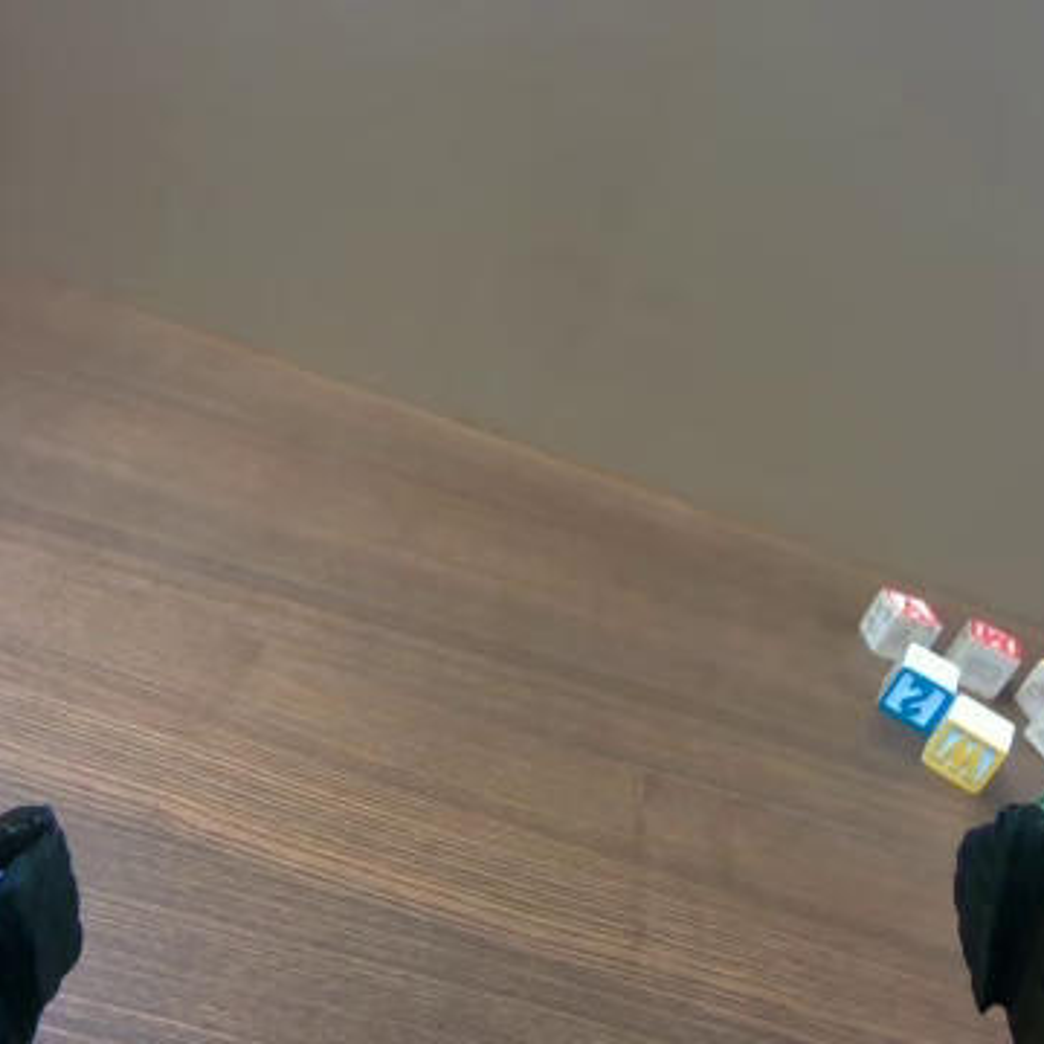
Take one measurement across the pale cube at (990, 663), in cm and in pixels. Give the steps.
Physical size ≈ 3.8 cm
Edge pixels: (951, 644), (1014, 675)
Size in the image = √((1014 − 951)² + (675 − 644)²) = 70 px
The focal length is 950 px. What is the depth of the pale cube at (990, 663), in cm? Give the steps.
Depth = focal length × physical size / size in the image = 950 × 3.8 / 70 = 51.6 cm
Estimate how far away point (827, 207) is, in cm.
55.5
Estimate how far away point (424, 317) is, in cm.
60.1
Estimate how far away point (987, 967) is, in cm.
9.3
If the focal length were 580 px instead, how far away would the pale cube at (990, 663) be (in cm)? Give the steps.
Depth = focal length × physical size / size in the image = 580 × 3.8 / 70 = 31.5 cm
